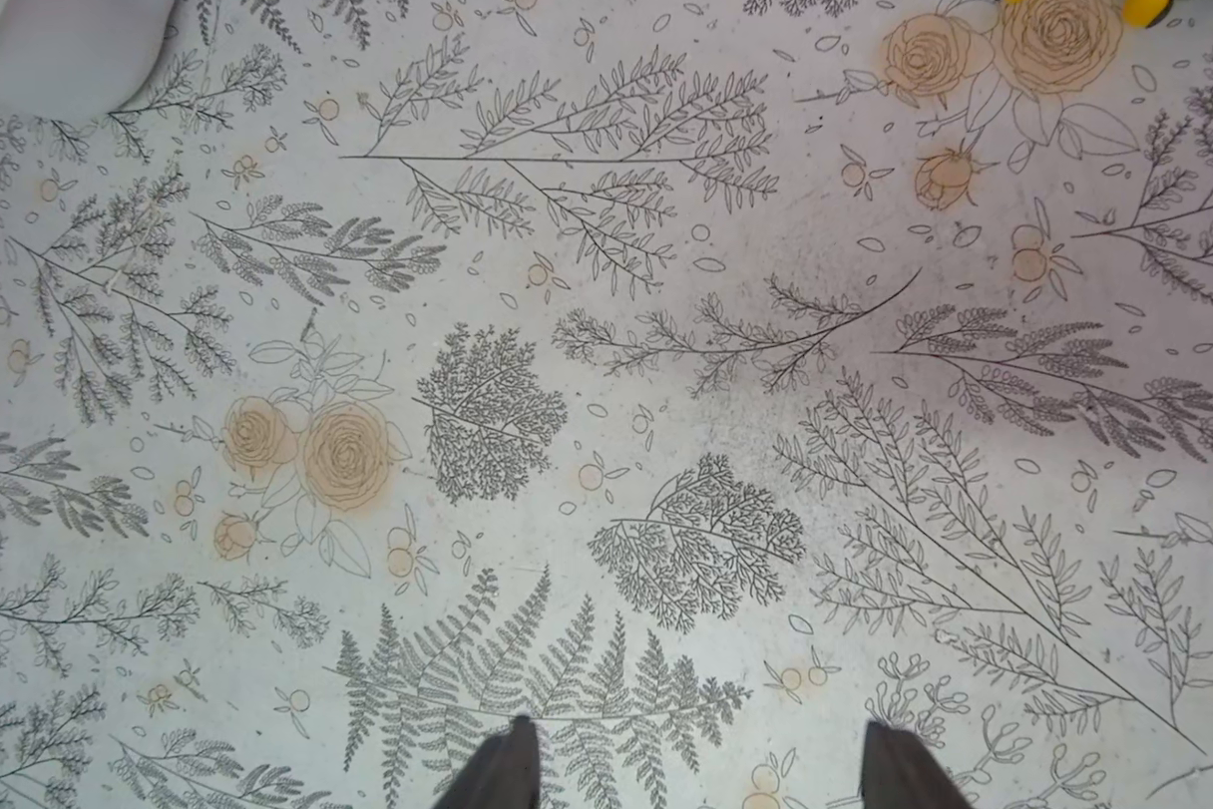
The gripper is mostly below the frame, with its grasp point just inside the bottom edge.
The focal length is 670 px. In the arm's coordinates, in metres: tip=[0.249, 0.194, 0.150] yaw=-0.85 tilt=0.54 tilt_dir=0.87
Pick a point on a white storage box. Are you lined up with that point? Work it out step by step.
White storage box: at (51, 44)
Where the gripper would land: (731, 581)
Gap right in the picture ≈ -0.235 m
Gap up in the picture ≈ 0.170 m
Picture right, in the arm's axes = (cos(yaw), sin(yaw)) = (cos(-0.85), sin(-0.85)) = (0.660, -0.751)
Picture up, in the arm's axes = (-sin(yaw), cos(yaw)) = (0.751, 0.660)
Move = gap right × picture right + gap up × picture up = -0.235 × (0.660, -0.751) + 0.170 × (0.751, 0.660) = (-0.027, 0.289) m
Target = tip + move = (0.249, 0.194) + (-0.027, 0.289) = (0.222, 0.483) m
Distance to move = √((-0.027)² + 0.289²) = 0.290 m
Lined up (within 0.02 m)? 0.290 ≥ 0.02, so no
